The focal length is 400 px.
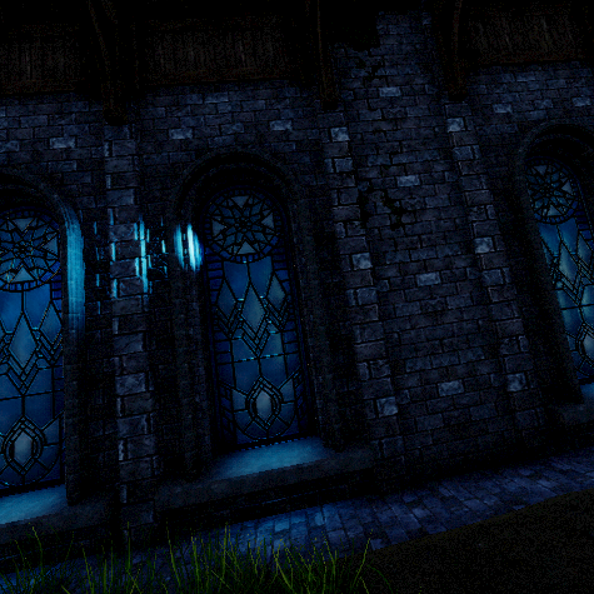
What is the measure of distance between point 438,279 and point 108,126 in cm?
509

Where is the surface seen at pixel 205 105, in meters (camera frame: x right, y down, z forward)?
(-1.33, -2.82, 5.78)

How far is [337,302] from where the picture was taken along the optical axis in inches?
215

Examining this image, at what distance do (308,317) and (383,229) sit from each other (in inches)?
65.3

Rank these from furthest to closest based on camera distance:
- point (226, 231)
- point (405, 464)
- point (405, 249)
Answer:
point (226, 231), point (405, 249), point (405, 464)

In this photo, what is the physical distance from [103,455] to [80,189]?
3.41 meters

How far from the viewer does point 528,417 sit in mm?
5267

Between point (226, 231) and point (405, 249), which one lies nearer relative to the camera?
point (405, 249)

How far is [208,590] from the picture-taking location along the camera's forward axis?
10.2ft

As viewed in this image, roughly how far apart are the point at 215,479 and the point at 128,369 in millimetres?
1696

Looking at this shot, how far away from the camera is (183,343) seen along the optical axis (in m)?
5.11

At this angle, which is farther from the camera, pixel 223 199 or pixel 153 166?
pixel 223 199

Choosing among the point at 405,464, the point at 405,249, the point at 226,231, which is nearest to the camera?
the point at 405,464

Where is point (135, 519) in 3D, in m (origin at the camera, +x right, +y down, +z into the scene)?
(-1.82, 2.52, 5.04)

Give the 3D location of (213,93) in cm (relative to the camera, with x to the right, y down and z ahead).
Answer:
(-123, -303, 581)

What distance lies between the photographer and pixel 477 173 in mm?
5691

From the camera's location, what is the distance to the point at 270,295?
5862 millimetres

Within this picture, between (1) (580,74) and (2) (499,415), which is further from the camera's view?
(1) (580,74)

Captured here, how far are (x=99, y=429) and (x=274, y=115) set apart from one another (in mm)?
4757

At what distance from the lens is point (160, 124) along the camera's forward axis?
5731 mm

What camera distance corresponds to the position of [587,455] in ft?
16.4

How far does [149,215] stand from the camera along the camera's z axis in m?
5.56

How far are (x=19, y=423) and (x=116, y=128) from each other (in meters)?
4.06
